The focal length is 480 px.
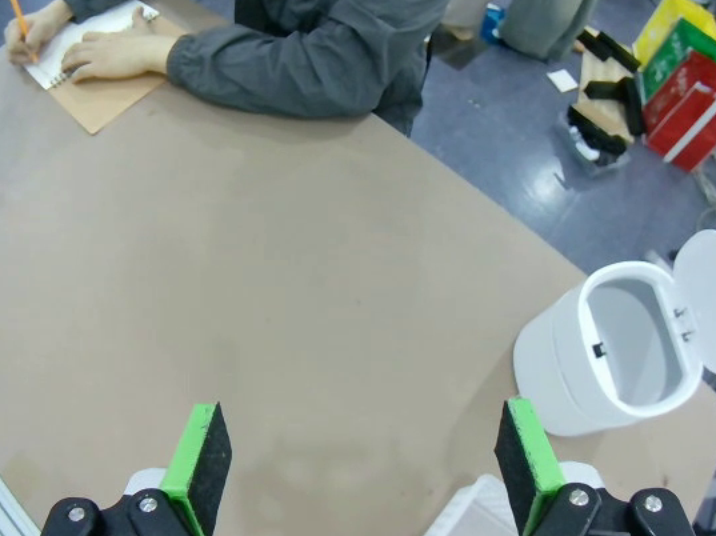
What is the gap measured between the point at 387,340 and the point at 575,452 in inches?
8.91

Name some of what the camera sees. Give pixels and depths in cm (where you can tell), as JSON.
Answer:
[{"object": "smooth white round bin", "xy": [616, 359]}, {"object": "bare matte tan table", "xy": [278, 279], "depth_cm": 48.0}]

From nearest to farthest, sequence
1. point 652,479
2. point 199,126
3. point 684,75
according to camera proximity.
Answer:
1. point 652,479
2. point 199,126
3. point 684,75

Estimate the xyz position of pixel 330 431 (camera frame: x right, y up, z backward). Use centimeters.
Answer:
(-2.6, -14.9, -42.5)

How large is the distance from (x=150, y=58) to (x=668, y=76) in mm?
2064

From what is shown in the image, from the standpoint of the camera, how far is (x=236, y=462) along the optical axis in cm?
40.4

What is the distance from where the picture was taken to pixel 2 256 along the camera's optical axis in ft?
1.487

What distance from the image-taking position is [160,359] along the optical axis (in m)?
0.433

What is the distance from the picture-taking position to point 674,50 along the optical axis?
170.4cm

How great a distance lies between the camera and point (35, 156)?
20.11 inches

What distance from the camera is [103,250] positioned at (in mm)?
471

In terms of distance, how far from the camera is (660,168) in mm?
1819

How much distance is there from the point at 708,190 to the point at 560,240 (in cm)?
92.3

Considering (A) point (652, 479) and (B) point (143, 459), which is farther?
(A) point (652, 479)

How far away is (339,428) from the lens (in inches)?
16.78

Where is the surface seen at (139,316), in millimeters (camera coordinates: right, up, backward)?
(-218, -48, -448)

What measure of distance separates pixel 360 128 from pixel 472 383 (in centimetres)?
32.2

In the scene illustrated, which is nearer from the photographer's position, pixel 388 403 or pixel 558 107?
pixel 388 403
